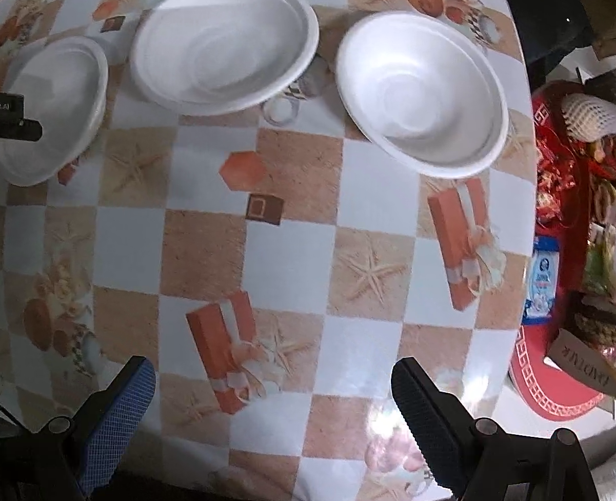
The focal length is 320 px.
Depth to the deep white foam bowl located at column 421, row 93, please.
Roughly 214 mm.

Depth to the round table located at column 295, row 250, please.
Roughly 217 mm.

Depth to the small white foam bowl located at column 57, row 109, please.
Roughly 194 mm.

Depth to the wide white foam bowl located at column 226, row 44, please.
Roughly 205 mm.

Depth to the point at column 313, row 343, please.
Roughly 221 mm.

Depth to the point at column 287, row 32, please.
Roughly 188 mm.

Guess how far the point at column 298, row 335 is from the lens.
Around 220 mm.

Tell me the distance from the camera to the point at column 240, row 409.
I'd say 220 mm.

